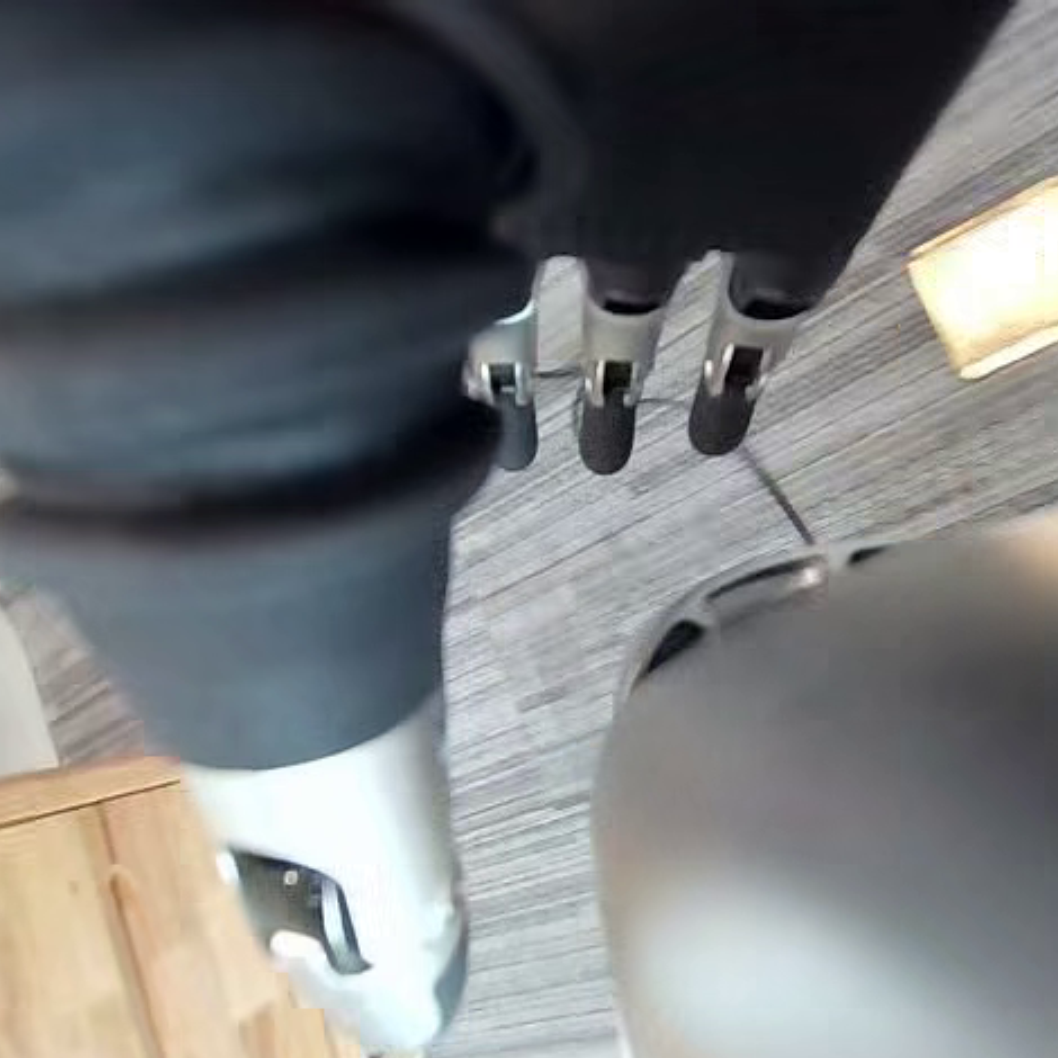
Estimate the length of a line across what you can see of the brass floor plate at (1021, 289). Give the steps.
Real size ≈ 11.9 cm
Edges: (983, 214), (1049, 345)
Size in pixels = √((1049 - 983)² + (345 - 214)²) = 147 px
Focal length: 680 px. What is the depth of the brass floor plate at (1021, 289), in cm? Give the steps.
Distance = focal length × real size / size in pixels = 680 × 11.9 / 147 = 55.0 cm
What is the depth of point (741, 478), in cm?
62.2
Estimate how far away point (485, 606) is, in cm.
73.2
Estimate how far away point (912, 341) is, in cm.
56.5
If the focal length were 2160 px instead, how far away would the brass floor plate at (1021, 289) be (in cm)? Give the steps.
Distance = focal length × real size / size in pixels = 2160 × 11.9 / 147 = 174.9 cm
